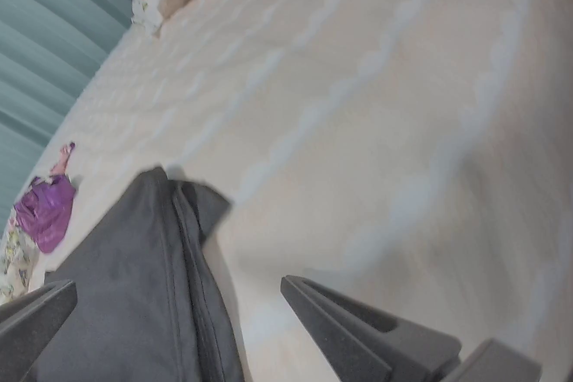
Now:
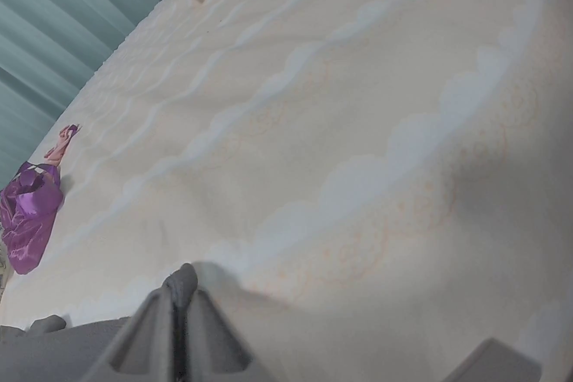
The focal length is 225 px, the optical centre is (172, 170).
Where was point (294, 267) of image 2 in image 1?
[193, 156]
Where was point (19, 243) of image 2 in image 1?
[47, 227]
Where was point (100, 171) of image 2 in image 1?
[103, 161]
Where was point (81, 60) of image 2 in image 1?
[62, 89]
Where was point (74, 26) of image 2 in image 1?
[53, 59]
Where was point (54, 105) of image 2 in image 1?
[41, 134]
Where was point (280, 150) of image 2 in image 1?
[189, 119]
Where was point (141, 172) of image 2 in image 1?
[131, 151]
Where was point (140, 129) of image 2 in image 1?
[127, 130]
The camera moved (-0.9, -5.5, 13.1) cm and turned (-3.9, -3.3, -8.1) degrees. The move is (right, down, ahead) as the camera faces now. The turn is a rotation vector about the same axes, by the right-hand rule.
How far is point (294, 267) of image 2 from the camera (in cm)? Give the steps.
Same point in image 1: (193, 156)
Lens distortion: too large to triangulate
Depth by eye ≈ 6.8 cm
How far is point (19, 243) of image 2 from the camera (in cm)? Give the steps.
Same point in image 1: (47, 227)
Lens distortion: too large to triangulate
Depth by eye ≈ 27.3 cm
